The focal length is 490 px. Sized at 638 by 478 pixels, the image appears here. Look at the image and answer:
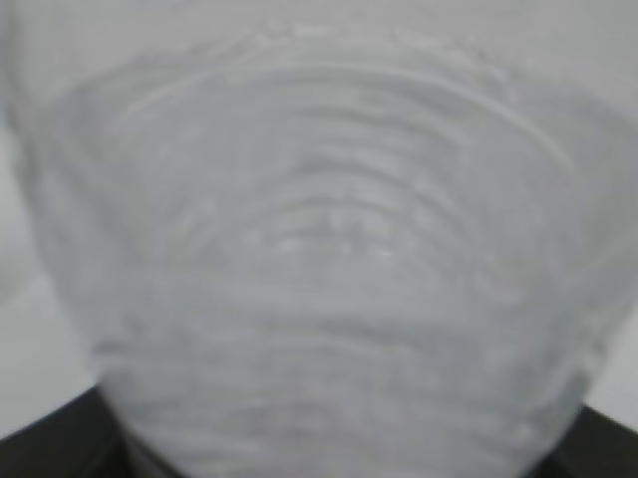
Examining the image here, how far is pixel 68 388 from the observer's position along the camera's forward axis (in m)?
0.291

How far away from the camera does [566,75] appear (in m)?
0.382
